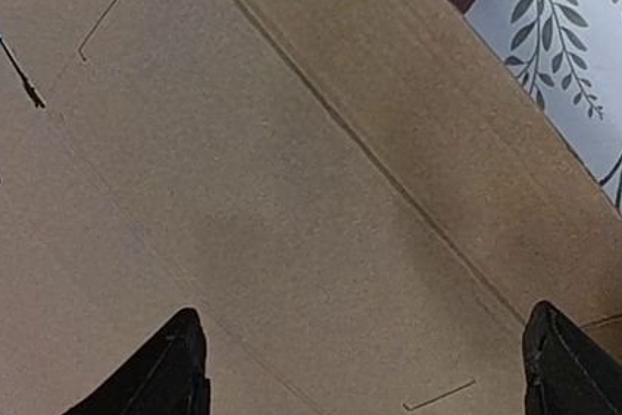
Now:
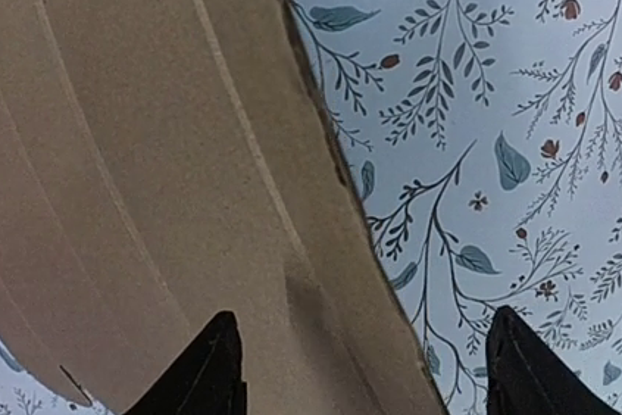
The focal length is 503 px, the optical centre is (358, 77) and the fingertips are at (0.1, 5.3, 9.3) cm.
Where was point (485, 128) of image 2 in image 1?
out of view
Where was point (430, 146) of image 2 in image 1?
[578, 118]
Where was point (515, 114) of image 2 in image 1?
out of view
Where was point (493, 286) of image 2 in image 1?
out of view
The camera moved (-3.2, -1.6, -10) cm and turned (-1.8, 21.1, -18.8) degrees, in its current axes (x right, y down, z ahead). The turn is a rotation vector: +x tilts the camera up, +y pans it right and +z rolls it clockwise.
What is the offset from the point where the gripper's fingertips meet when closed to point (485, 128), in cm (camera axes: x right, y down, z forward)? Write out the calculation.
Same point in image 1: out of view, so can't triangulate
Depth by eye ≈ 25.6 cm
Right of the camera ≈ 6.7 cm
Down from the camera ≈ 2.7 cm
From the fingertips = (right, down, depth) - fingertips = (6.7, 2.7, 25.6) - (0.1, 5.3, 9.3) = (6.6, -2.6, 16.3) cm
Is that point where the fingertips would close? no
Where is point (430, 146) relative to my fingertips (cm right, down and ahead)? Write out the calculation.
Same point in image 1: (578, 118)
Lens distortion: too large to triangulate
Depth by eye ≈ 25.3 cm
Right of the camera = (x - centre x) · depth / focal length = (430 - 358) · 25.3 / 503 = 3.6 cm
Down from the camera = (y - centre y) · depth / focal length = (146 - 77) · 25.3 / 503 = 3.5 cm
From the fingertips = (right, down, depth) - fingertips = (3.6, 3.5, 25.3) - (0.1, 5.3, 9.3) = (3.5, -1.8, 16.0) cm
Is that point where the fingertips would close? no
